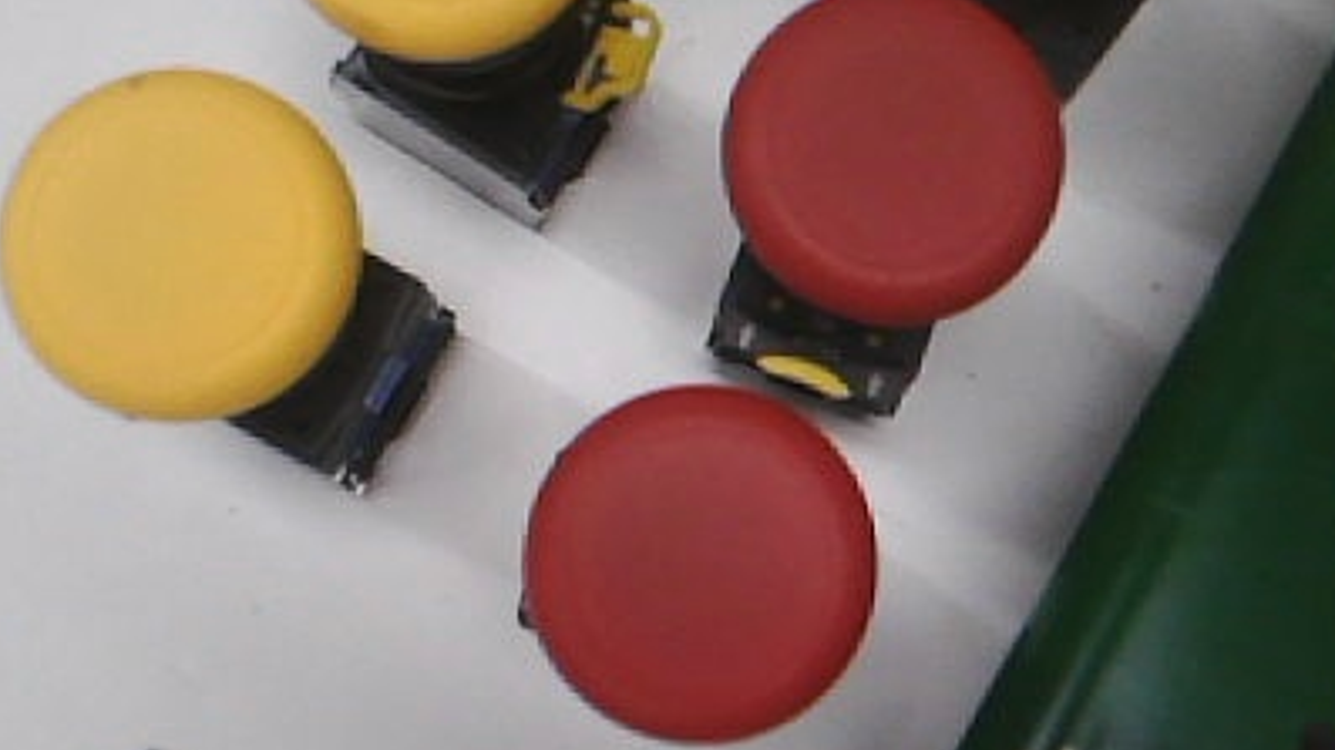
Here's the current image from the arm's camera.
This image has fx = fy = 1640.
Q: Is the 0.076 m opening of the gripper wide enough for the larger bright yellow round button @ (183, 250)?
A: Yes.
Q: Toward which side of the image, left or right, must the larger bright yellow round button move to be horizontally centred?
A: Right.
